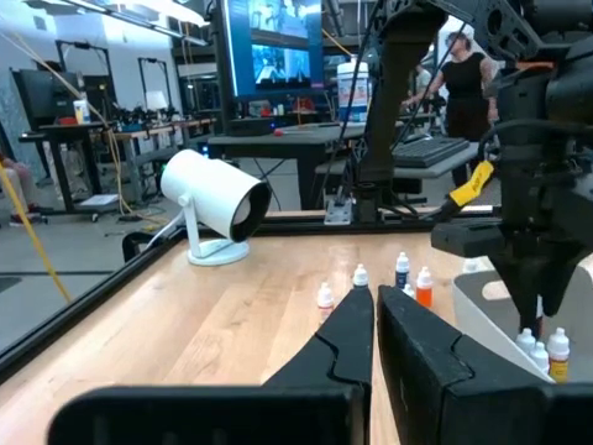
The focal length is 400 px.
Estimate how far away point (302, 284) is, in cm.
56.5
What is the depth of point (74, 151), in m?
3.522
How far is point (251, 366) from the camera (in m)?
0.396
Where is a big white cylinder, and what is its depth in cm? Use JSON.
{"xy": [229, 195], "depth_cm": 58.3}
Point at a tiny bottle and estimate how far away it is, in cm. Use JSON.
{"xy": [424, 283], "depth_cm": 48.6}
